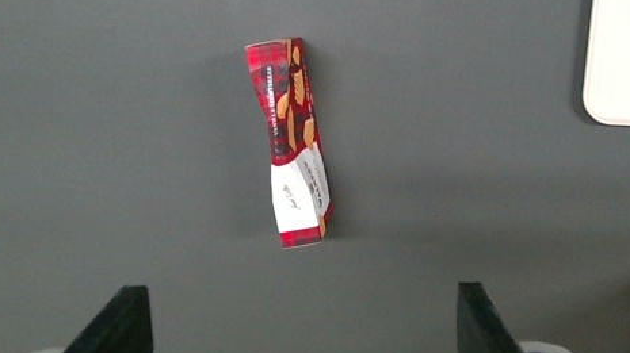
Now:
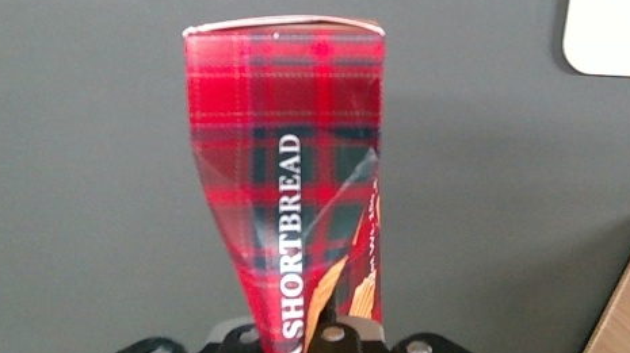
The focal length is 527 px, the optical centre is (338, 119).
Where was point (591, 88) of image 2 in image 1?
[613, 137]
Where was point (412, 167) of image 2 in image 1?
[440, 209]
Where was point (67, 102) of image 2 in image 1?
[139, 146]
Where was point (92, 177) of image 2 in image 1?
[158, 212]
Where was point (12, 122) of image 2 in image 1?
[95, 163]
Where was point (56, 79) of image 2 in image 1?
[131, 127]
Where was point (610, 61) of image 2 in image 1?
out of view
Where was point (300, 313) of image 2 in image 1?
moved
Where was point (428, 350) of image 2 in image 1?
on the gripper
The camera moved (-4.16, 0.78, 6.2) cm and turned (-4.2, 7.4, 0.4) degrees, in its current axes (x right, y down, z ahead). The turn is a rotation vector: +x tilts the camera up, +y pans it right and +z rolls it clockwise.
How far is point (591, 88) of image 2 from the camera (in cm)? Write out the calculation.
Match in image 1: (613, 137)
Lens distortion: small
Corrected for the turn = (613, 137) rotated by (4.2, -7.4, -0.4) degrees = (531, 97)
Disparity in x = 531 - 591 = -60 px
Pixels from centre = 531 - 338 = 193 px
Depth = (focal length * move right - pixels from centre * move ahead) / disparity = (527 * (-4.16) - 193 * 6.2) / (-60) = (-2192.32 - 1196.6) / (-60) = -3388.92 / (-60) = 56.5 cm
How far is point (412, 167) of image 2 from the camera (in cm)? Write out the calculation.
Match in image 1: (440, 209)
Lens distortion: small
Corrected for the turn = (440, 209) rotated by (4.2, -7.4, -0.4) degrees = (371, 168)
Disparity in x = 371 - 412 = -41 px
Pixels from centre = 371 - 338 = 33 px
Depth = (focal length * move right - pixels from centre * move ahead) / disparity = (527 * (-4.16) - 33 * 6.2) / (-41) = (-2192.32 - 204.6) / (-41) = -2396.92 / (-41) = 58.5 cm
